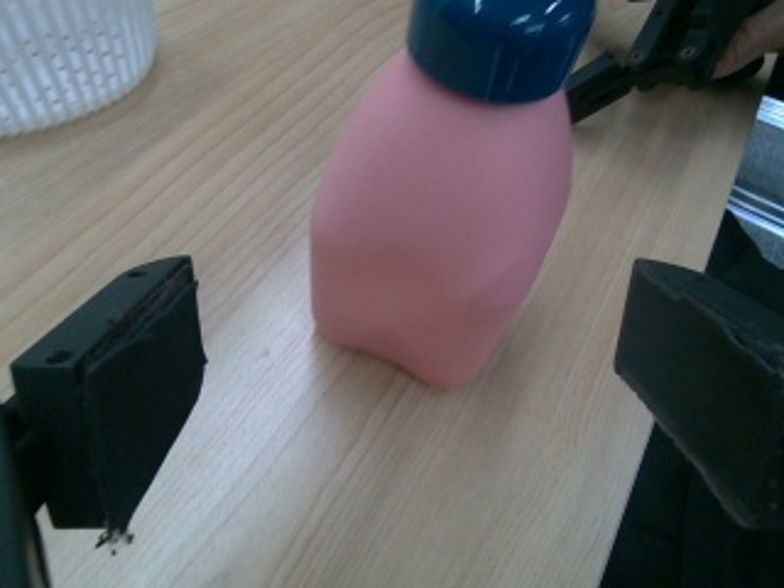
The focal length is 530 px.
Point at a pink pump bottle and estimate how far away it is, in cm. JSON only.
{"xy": [447, 177], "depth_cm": 12.3}
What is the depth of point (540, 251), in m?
0.141
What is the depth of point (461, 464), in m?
0.184
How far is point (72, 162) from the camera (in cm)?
23.9
